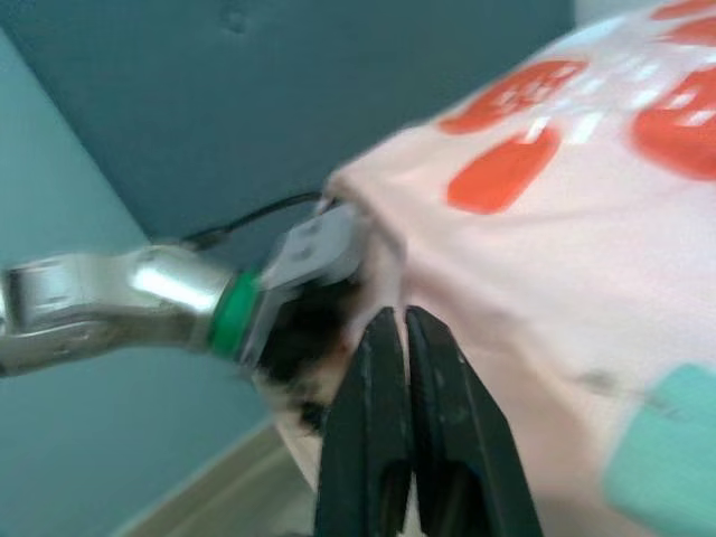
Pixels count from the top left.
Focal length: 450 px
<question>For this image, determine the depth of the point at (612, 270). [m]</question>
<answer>0.13m</answer>
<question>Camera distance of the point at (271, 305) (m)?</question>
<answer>0.23m</answer>
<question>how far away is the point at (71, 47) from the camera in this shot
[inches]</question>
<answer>18in</answer>
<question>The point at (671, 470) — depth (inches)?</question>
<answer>4in</answer>
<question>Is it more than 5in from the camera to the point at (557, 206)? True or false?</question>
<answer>True</answer>
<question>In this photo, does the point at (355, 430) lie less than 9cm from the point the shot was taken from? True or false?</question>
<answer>True</answer>
